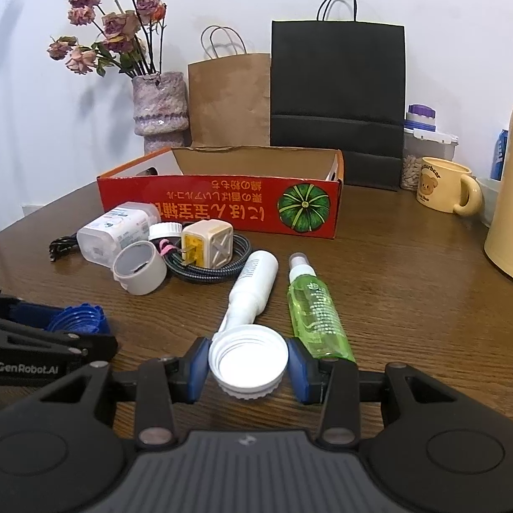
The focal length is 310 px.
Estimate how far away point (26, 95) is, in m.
0.850
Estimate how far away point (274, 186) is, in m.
0.346
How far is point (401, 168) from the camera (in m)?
0.528
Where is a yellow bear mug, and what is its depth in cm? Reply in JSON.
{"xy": [448, 188], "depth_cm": 43.2}
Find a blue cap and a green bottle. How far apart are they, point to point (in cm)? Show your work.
Blue cap: pixel (83, 319), depth ~ 21.5 cm
Green bottle: pixel (316, 323), depth ~ 19.3 cm
Difference in the image plane ~ 17.1 cm
Depth difference = 21.5 - 19.3 = 2.2 cm
Straight-line distance = sqrt(difference in the image plane**2 + depth difference**2) = sqrt(17.1**2 + 2.2**2) = 17.2 cm
